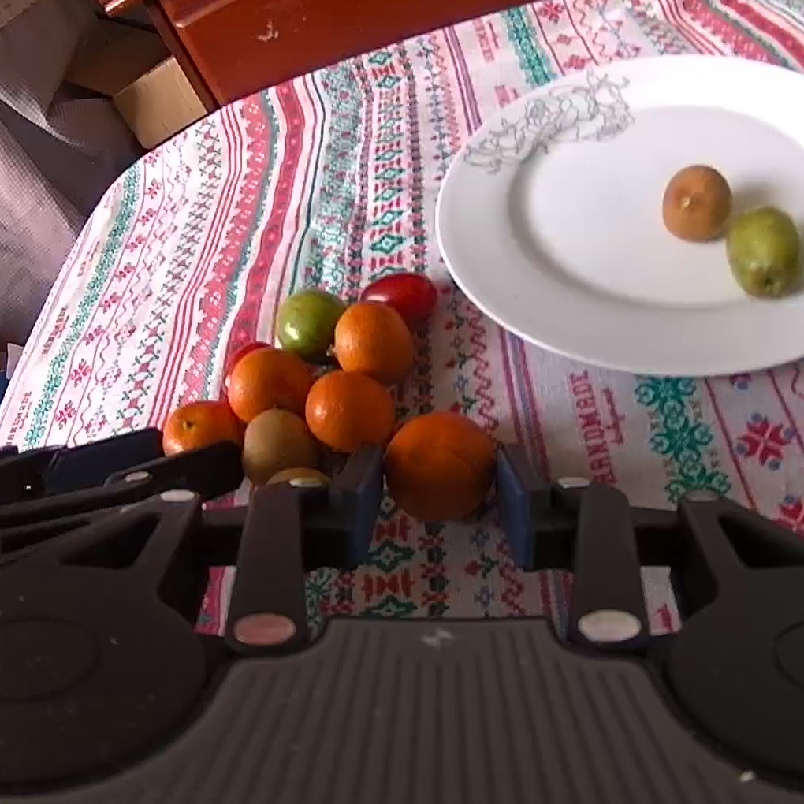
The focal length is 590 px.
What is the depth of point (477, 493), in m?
0.140
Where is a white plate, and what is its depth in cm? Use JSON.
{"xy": [569, 278], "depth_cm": 21.1}
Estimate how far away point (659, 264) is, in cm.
20.3
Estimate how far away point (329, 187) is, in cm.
31.7
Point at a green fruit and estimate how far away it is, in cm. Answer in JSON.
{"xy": [764, 251], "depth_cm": 16.4}
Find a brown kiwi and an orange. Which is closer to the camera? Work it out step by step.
Brown kiwi: at (695, 203), depth ≈ 19.0 cm
Orange: at (439, 464), depth ≈ 13.7 cm
Compare the depths: 13.7 < 19.0
Closer to the camera: orange
